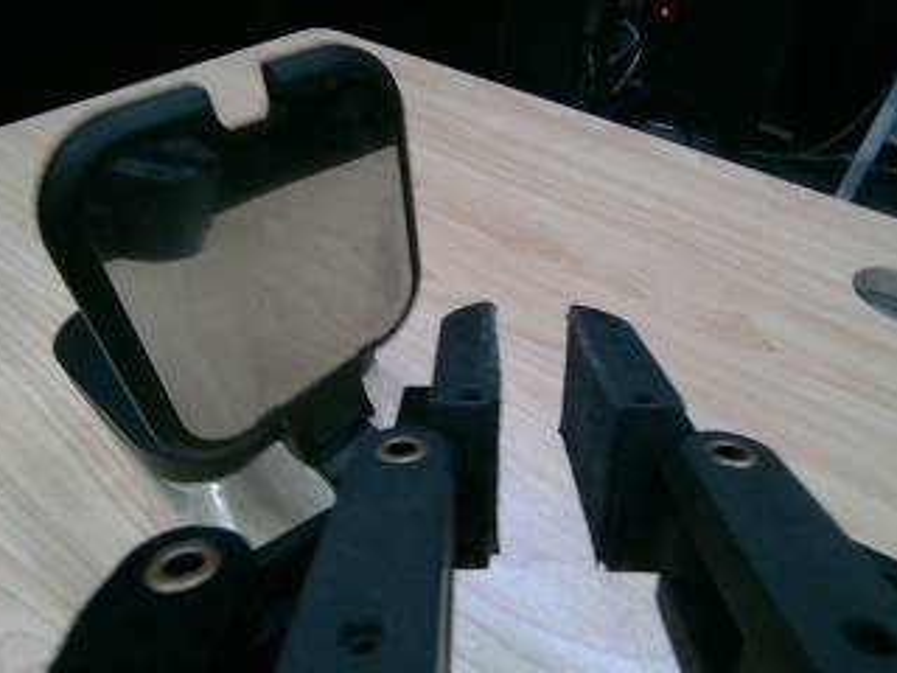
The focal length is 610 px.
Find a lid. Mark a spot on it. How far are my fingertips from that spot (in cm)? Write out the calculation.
Where the fingertips would meet: pixel (529, 371), depth ~ 11.2 cm
Lid: pixel (242, 267), depth ~ 12.1 cm
Ahead = object depth - fingertip depth = 12.1 - 11.2 = 0.9 cm
Right of the fingertips ~ -5.6 cm
Down from the fingertips ~ -2.0 cm
Distance = sqrt(ahead**2 + right**2 + down**2) = sqrt(0.9**2 + (-5.6)**2 + (-2.0)**2) = 6.0 cm
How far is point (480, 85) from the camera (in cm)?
51.2
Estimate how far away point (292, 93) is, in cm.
11.4
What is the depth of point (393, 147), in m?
0.138
